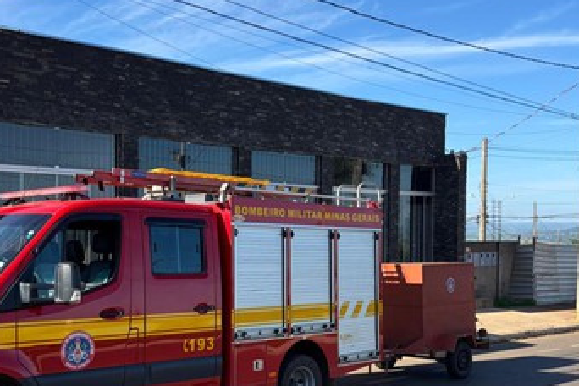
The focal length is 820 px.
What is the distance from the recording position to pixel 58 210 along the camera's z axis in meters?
6.93

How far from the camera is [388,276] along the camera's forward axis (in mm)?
11395

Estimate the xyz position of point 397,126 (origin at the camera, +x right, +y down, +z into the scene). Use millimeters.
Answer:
(3050, -1899, 23170)

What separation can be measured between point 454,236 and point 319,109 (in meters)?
6.26

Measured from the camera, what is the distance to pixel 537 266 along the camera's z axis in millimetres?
26438

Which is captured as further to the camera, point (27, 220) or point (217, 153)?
point (217, 153)

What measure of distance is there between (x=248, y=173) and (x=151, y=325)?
11735 millimetres

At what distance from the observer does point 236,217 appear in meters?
8.22

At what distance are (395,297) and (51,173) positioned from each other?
7.36 metres

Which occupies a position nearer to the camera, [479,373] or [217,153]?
[479,373]

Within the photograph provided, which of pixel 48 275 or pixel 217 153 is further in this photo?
pixel 217 153

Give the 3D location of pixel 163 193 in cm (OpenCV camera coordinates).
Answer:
(-133, 1, 861)

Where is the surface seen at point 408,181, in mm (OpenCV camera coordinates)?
(3514, -326, 24067)

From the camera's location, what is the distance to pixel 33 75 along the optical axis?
48.3 ft

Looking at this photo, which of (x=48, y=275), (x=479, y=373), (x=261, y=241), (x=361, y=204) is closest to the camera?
(x=48, y=275)

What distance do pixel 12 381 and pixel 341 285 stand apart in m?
4.19

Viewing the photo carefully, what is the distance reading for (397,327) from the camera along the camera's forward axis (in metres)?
11.3

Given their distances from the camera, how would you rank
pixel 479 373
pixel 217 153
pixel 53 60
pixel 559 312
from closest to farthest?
pixel 479 373
pixel 53 60
pixel 217 153
pixel 559 312

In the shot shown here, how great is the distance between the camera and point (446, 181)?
79.9 feet

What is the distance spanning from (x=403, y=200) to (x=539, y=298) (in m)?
6.32

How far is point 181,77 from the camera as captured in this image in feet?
56.7

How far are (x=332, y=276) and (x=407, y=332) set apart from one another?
237 centimetres

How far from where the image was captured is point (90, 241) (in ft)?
23.4
